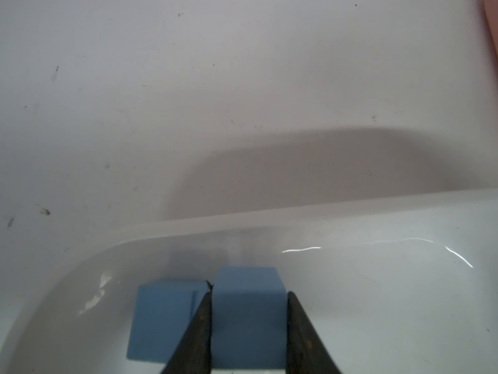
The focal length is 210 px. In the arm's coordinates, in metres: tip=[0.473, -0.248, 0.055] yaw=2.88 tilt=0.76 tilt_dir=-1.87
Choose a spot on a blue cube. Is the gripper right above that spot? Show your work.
Blue cube: pixel (248, 323)
Spot straight below the gripper: (248, 301)
Error right in the picture ≈ 0.000 m
Error up in the picture ≈ -0.005 m
Picture right, in the arm's axes = (cos(yaw), sin(yaw)) = (cos(2.88), sin(2.88)) = (-0.966, 0.259)
Picture up, in the arm's axes = (-sin(yaw), cos(yaw)) = (-0.259, -0.966)
Move = error right × picture right + error up × picture up = 0.000 × (-0.966, 0.259) + (-0.005) × (-0.259, -0.966) = (0.001, 0.005) m
New position = tip + move = (0.473, -0.248) + (0.001, 0.005) = (0.474, -0.243) m
Length of the move = √(0.001² + 0.005²) = 0.005 m
Lined up (within 0.02 m)? 0.005 < 0.02, so yes
